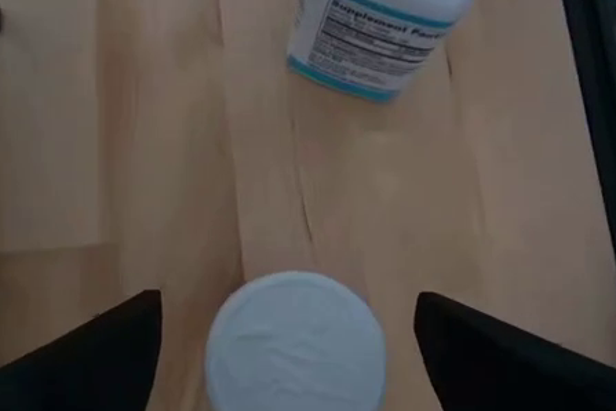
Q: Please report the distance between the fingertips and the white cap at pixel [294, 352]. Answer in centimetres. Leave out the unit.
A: 2.2
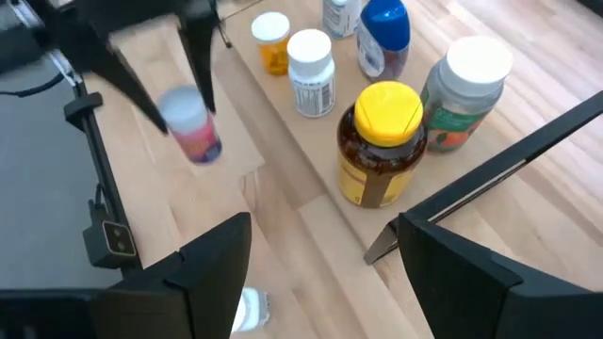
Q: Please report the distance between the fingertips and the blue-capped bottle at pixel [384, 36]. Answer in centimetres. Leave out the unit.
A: 27.0
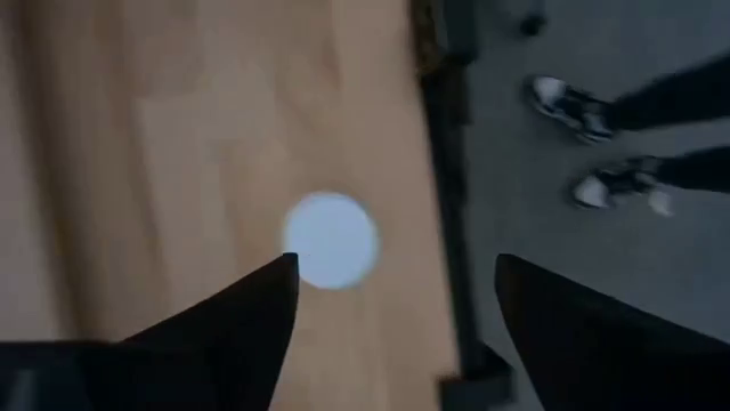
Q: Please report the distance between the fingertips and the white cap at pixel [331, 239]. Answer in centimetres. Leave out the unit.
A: 7.0
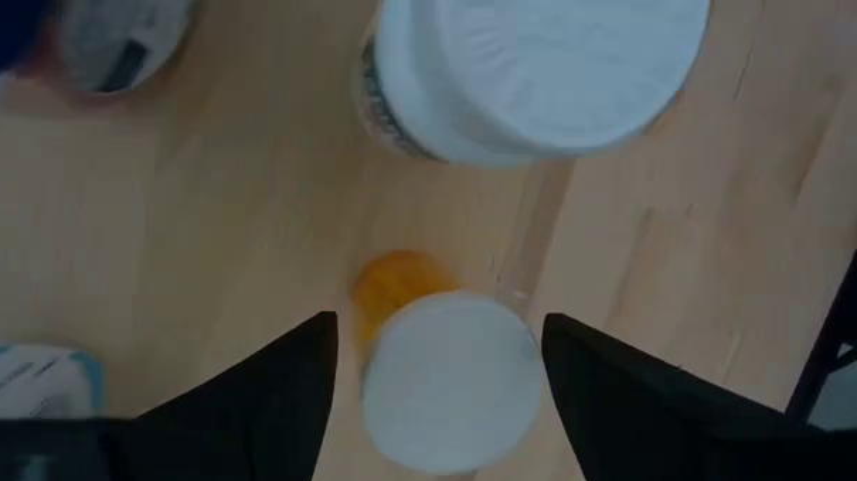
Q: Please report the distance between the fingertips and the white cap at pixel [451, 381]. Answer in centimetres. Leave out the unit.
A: 1.0
